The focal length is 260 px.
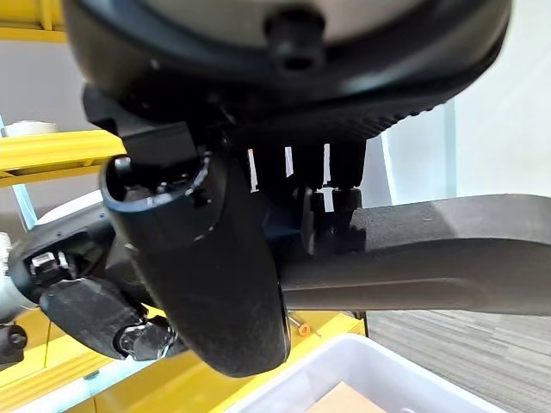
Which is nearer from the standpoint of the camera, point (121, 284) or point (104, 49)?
point (104, 49)

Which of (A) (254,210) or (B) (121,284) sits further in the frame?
(B) (121,284)

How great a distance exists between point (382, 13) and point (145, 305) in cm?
23.4

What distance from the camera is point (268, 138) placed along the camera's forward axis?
0.241ft

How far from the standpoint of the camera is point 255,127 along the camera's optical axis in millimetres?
69

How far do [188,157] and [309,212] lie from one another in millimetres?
60

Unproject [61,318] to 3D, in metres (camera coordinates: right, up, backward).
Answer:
(-0.158, -0.079, -0.192)

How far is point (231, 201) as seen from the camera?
0.219 feet

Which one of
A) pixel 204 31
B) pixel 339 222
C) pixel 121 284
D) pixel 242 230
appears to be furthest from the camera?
pixel 121 284

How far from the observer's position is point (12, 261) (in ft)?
0.628

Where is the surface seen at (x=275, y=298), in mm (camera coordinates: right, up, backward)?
(0, -28, -85)

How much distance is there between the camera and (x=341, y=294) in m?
0.112

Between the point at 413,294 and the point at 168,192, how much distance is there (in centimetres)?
11.7

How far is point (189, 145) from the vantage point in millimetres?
62

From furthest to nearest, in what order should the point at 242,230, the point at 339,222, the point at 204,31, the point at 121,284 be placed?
the point at 121,284, the point at 339,222, the point at 242,230, the point at 204,31

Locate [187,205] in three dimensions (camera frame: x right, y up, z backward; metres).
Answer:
(-0.021, 0.002, -0.061)

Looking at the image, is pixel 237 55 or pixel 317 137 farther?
pixel 317 137

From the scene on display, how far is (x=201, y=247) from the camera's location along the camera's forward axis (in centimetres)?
6.7

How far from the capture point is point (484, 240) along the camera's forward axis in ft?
0.276

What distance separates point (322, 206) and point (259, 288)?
54 millimetres

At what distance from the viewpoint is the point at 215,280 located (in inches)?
2.85

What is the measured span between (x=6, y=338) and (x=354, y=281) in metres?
0.296
